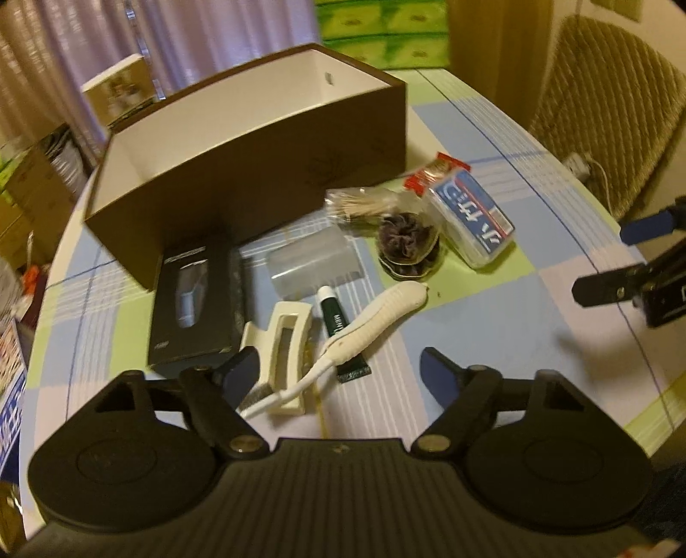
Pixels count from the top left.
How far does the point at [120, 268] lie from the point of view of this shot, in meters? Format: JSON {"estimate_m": 0.345}
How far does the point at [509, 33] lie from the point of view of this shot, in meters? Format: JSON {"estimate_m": 0.603}
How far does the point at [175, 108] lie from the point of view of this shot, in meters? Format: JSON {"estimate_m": 0.385}
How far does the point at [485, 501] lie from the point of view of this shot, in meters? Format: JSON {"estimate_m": 0.041}
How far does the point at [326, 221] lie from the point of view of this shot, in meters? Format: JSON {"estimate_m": 0.340}
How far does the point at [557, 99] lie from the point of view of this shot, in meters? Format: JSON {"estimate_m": 0.647}
